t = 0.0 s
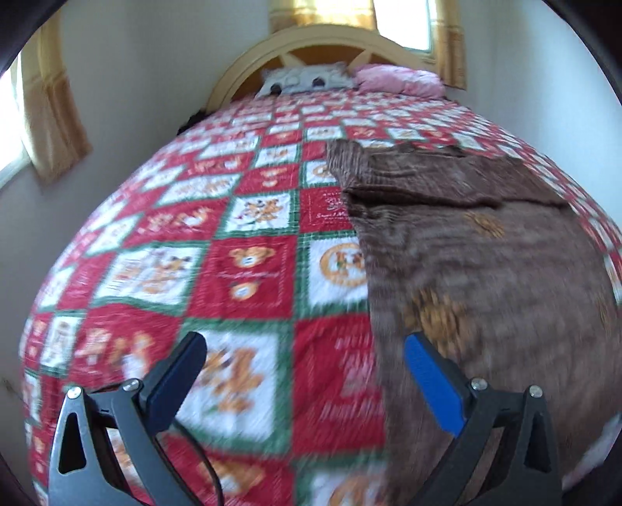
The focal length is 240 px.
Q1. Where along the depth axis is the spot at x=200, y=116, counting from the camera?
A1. 1428 mm

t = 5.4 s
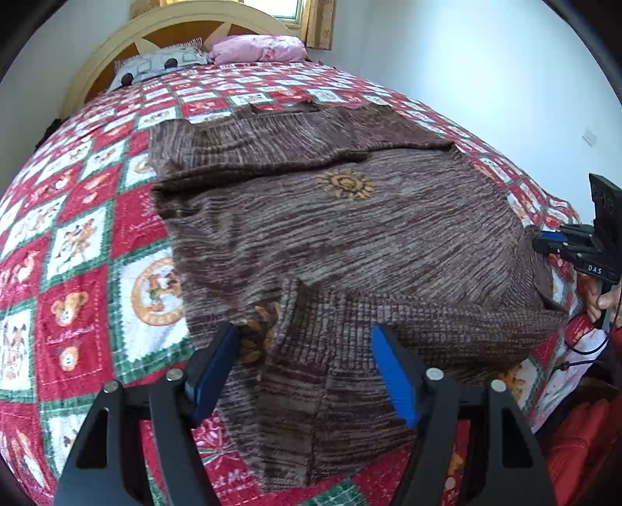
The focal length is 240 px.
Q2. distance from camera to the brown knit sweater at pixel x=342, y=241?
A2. 167 mm

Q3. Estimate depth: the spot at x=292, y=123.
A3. 286 mm

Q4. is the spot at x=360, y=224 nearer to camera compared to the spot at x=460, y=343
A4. No

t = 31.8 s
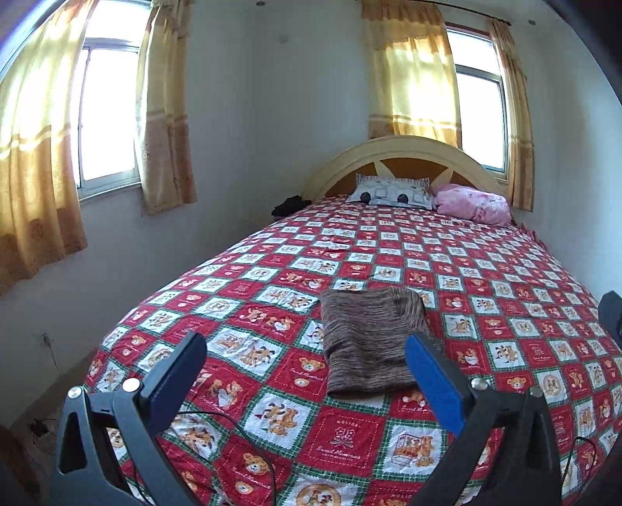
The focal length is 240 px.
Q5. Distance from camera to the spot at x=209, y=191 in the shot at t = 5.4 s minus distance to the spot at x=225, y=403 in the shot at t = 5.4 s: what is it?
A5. 84 mm

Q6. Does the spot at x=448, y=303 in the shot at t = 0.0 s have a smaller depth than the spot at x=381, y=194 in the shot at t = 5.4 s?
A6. Yes

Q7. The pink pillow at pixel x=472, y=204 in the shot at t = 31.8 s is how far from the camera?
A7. 1240 mm

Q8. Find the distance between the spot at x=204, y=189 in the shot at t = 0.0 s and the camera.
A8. 342 mm

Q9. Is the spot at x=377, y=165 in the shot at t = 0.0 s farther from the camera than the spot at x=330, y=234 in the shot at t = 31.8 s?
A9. No

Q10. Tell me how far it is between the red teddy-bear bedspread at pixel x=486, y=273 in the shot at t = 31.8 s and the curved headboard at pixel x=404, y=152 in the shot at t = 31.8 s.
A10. 1368 mm

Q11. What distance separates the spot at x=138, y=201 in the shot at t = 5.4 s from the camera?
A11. 183 mm

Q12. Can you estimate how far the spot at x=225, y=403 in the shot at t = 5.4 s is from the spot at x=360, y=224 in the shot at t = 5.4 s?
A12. 152 mm

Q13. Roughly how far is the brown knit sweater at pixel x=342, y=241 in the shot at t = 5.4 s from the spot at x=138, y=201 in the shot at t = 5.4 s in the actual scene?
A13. 192 mm

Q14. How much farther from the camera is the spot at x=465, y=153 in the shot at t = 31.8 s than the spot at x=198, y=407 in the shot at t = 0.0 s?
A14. 1279 mm

